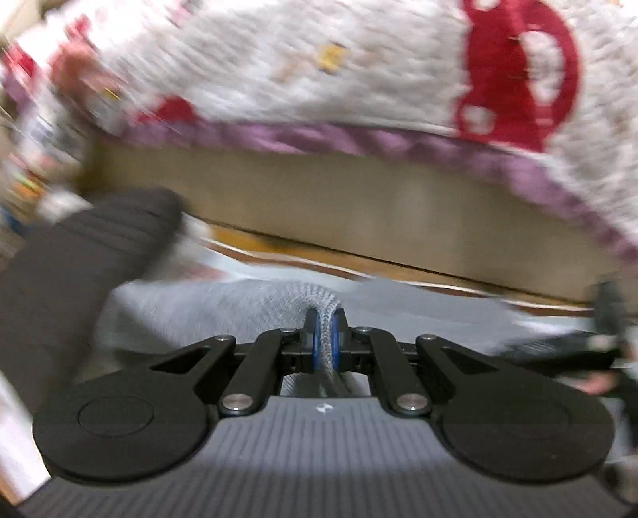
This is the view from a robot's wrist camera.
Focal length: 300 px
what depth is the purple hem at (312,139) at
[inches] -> 14.9 inches
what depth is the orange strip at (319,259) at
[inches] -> 19.8 inches
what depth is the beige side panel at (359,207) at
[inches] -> 18.0 inches
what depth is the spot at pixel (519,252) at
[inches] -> 16.7 inches
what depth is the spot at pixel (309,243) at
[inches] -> 20.7 inches
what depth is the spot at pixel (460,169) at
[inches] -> 14.3 inches
